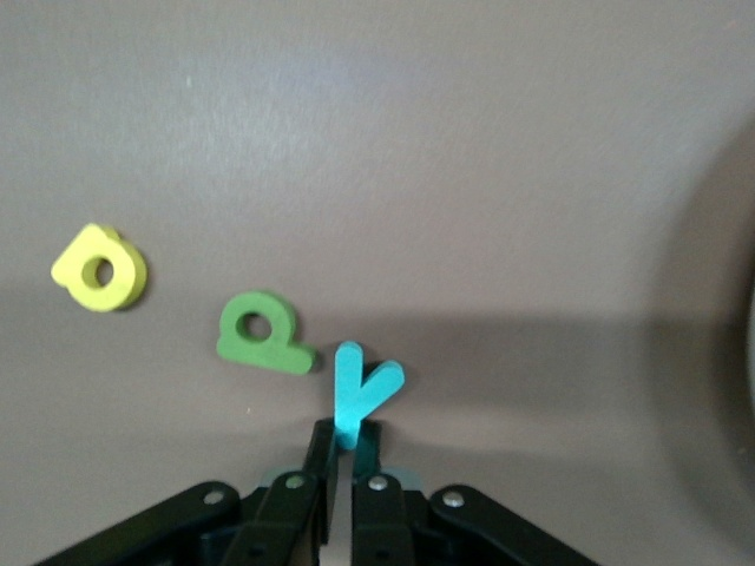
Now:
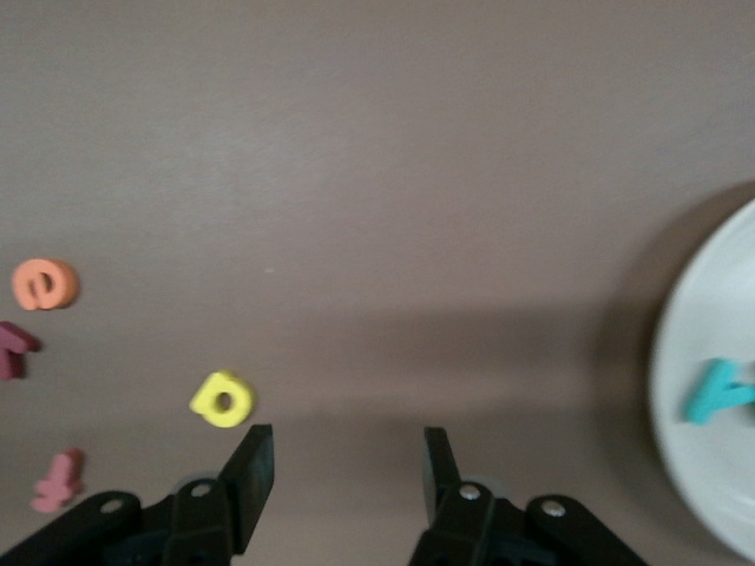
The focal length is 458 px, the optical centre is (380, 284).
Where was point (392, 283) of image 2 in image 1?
[373, 127]
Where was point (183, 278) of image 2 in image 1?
[63, 80]
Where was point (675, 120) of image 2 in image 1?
out of view
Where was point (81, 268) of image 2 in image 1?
out of view
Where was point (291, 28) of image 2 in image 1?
out of view
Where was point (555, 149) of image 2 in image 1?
out of view
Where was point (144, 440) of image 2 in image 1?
out of view
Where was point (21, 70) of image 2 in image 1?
out of view
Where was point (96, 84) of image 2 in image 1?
out of view
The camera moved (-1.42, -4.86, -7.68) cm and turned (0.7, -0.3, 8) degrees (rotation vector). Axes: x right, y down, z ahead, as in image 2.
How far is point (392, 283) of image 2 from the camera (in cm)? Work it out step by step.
Same point in image 1: (373, 127)
Lens distortion: small
With the camera's turn undone = (373, 127) rotated by (-0.7, 0.3, -8) degrees = (354, 136)
Parallax in y = 136 - 283 = -147 px
Pixels from centre = 136 - 284 = -148 px
Depth = (focal length * move down - pixels from centre * move ahead) / parallax = (458 * (-4.86) - (-148) * (-7.68)) / (-147) = (-2225.88 - 1136.64) / (-147) = -3362.52 / (-147) = 22.9 cm
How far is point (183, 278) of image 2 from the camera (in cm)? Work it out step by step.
Same point in image 1: (63, 80)
Lens distortion: small
With the camera's turn undone = (63, 80) rotated by (-0.7, 0.3, -8) degrees = (43, 133)
Parallax in y = 133 - 278 = -145 px
Pixels from centre = 133 - 284 = -151 px
Depth = (focal length * move down - pixels from centre * move ahead) / parallax = (458 * (-4.86) - (-151) * (-7.68)) / (-145) = (-2225.88 - 1159.68) / (-145) = -3385.56 / (-145) = 23.3 cm
